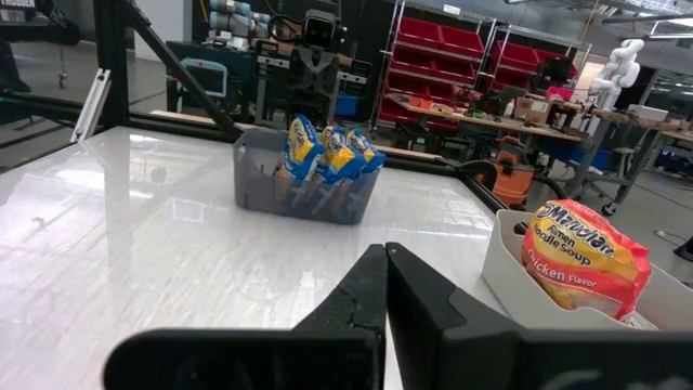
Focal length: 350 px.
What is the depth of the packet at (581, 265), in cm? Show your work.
Actual size ≈ 8.2 cm
Edge pixels: (556, 302), (610, 225)
Size in pixels = √((610 − 556)² + (302 − 225)²) = 94 px
Distance = focal length × actual size / size in pixels = 350 × 8.2 / 94 = 30.5 cm
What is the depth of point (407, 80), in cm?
437.0
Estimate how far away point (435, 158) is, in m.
0.821
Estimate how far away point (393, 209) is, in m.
0.555
